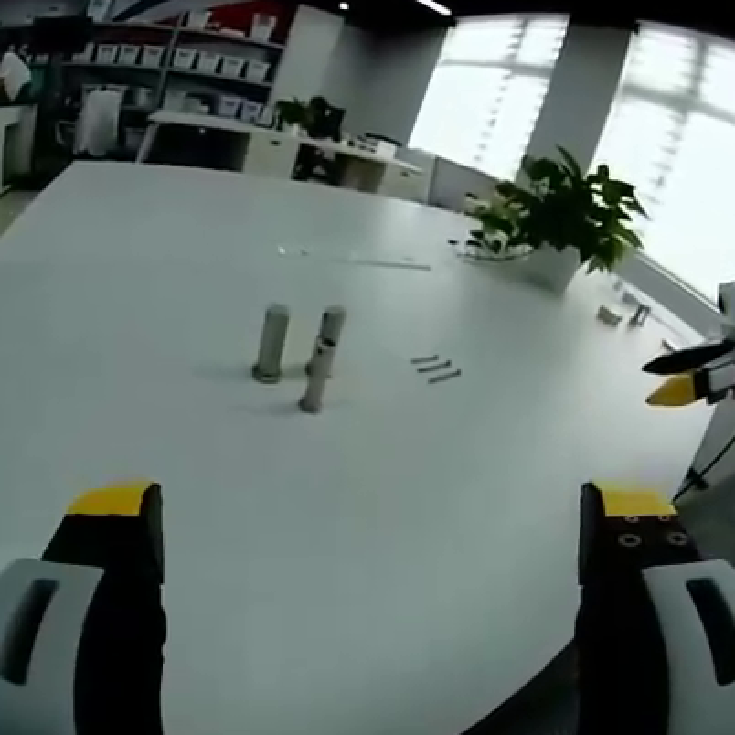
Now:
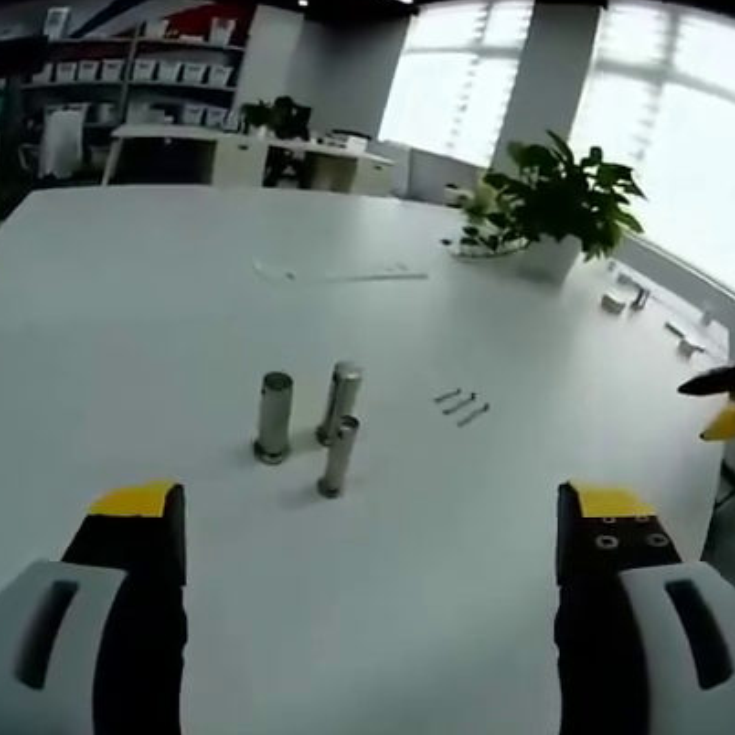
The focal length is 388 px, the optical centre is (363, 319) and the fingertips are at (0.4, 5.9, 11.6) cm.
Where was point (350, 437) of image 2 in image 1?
[327, 358]
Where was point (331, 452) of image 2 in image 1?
[312, 376]
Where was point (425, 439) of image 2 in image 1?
[399, 388]
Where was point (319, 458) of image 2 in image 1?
[303, 383]
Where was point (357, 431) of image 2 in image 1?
[333, 355]
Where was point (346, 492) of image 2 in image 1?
[323, 412]
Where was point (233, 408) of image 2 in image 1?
[238, 341]
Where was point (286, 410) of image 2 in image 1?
[281, 340]
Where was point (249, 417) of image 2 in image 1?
[251, 349]
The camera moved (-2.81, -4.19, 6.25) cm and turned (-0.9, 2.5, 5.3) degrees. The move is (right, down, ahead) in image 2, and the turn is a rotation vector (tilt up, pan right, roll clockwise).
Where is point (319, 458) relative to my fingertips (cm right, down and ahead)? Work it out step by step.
In image 1: (303, 383)
Lens distortion: small
Corrected for the turn = (303, 383) rotated by (0.9, -2.5, -5.3) degrees = (292, 383)
Shift in y = 383 - 458 = -75 px
Pixels from centre = 383 - 319 = 64 px
Depth = (focal length * move down - pixels from centre * move ahead) / shift = (388 * (-4.19) - 64 * 6.25) / (-75) = (-1625.72 - 400) / (-75) = -2025.72 / (-75) = 27.0 cm
Right of the camera: about -3.3 cm
Down from the camera: about 10.1 cm
From the fingertips = (right, down, depth) - fingertips = (-3.3, 10.1, 27.0) - (0.4, 5.9, 11.6) = (-3.7, 4.2, 15.4) cm
Would closing now pinch that exact spot? no
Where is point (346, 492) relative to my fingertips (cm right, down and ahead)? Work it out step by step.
In image 1: (323, 412)
Lens distortion: too large to triangulate
Estimated depth: about 24.4 cm
Right of the camera: about -1.2 cm
Down from the camera: about 11.7 cm
From the fingertips = (right, down, depth) - fingertips = (-1.2, 11.7, 24.4) - (0.4, 5.9, 11.6) = (-1.6, 5.8, 12.8) cm
Would closing now pinch that exact spot? no
